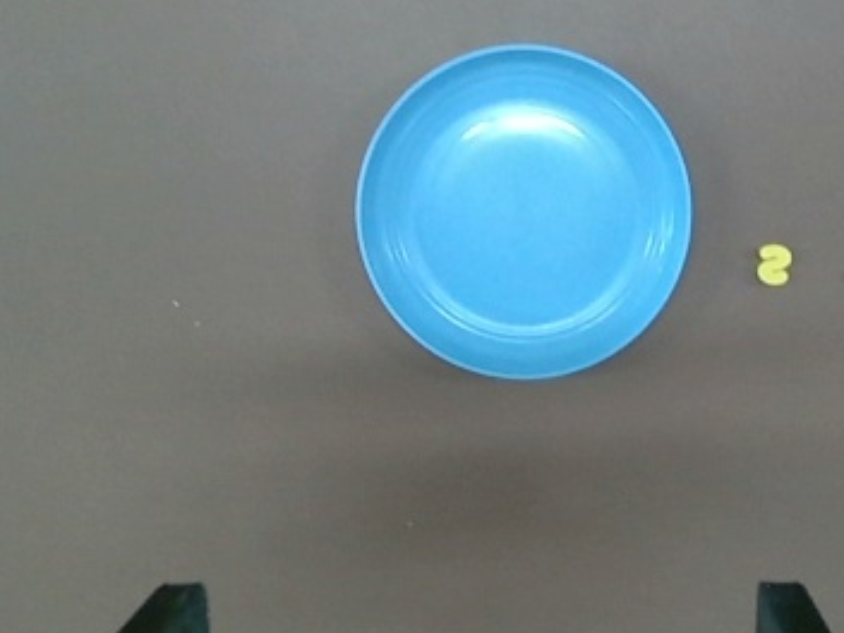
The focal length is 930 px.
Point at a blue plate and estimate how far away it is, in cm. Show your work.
Pixel: (523, 193)
Endpoints: (358, 212), (689, 212)
Span in the image = 689 - 358 = 331 px
Real span ≈ 19.5 cm
Distance = focal length · real span / span in the image = 930 · 19.5 / 331 = 54.8 cm
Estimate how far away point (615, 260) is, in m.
0.569
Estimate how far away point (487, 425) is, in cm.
58.8
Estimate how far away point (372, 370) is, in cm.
58.4
